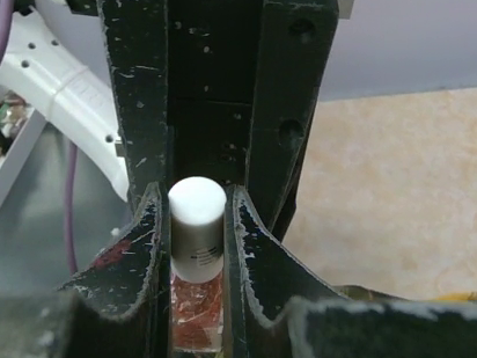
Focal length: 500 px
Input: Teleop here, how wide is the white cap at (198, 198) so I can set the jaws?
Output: I'd estimate 1.1 centimeters.
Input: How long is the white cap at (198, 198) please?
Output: Around 2.7 centimeters long.
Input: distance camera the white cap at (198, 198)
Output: About 12.6 centimeters from the camera.
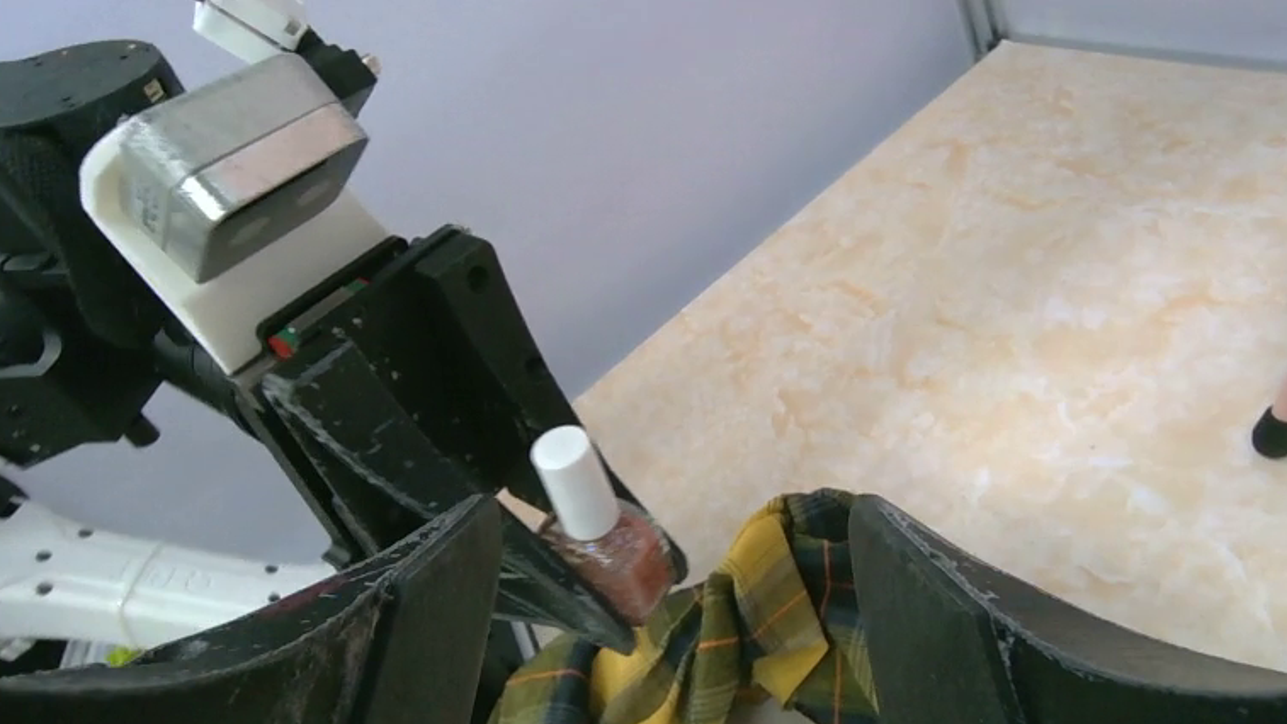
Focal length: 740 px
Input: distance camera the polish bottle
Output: About 20.8 centimeters from the camera.
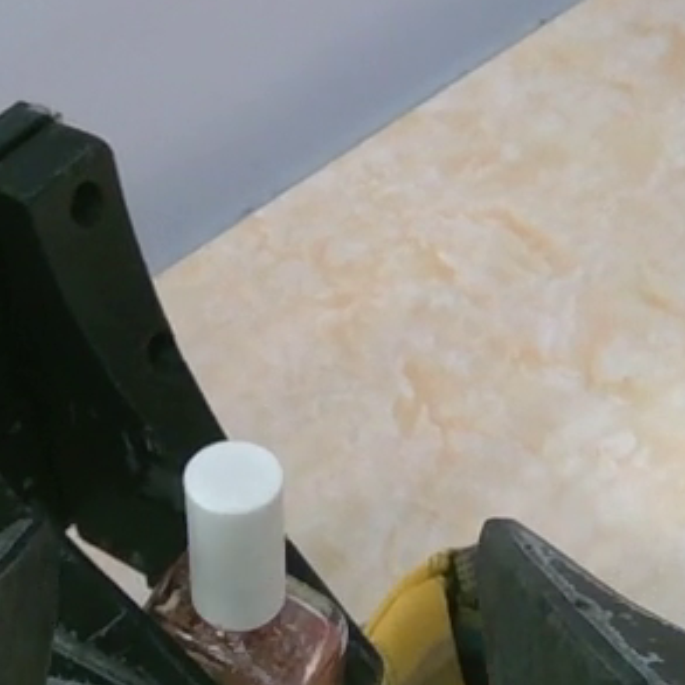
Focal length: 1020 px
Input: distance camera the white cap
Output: About 15.3 centimeters from the camera.
